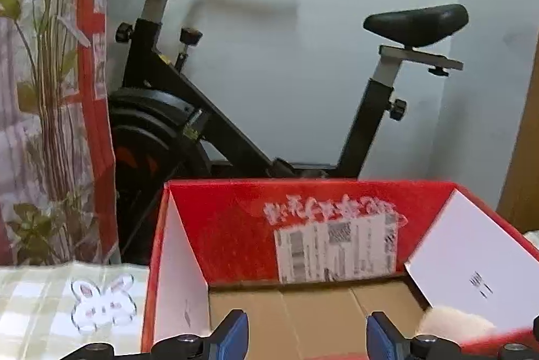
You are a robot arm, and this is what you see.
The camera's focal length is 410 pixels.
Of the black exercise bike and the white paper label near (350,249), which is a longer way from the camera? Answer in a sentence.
Given the black exercise bike and the white paper label near (350,249), the farther one from the lens is the black exercise bike.
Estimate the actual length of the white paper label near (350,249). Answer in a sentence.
The real-world length of the white paper label near (350,249) comes to approximately 0.131 metres.
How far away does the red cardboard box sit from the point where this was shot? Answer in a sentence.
The red cardboard box is at a depth of 0.426 metres.
